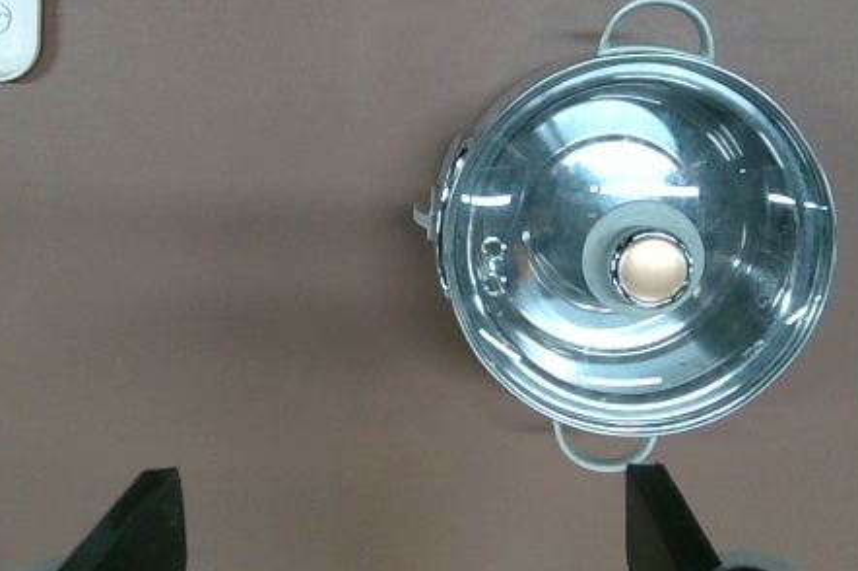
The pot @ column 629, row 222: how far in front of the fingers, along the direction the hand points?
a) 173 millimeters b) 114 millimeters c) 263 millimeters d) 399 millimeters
c
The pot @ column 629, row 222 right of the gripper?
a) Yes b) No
a
